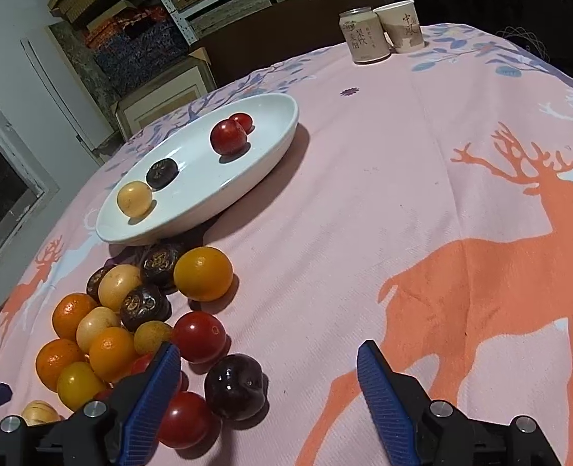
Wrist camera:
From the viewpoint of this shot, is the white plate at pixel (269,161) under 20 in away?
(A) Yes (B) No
(A)
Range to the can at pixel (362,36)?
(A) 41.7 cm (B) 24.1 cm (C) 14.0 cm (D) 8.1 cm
(A)
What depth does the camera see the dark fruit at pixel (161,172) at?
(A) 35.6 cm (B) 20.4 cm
(A)
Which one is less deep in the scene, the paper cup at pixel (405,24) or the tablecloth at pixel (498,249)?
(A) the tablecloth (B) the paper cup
(A)
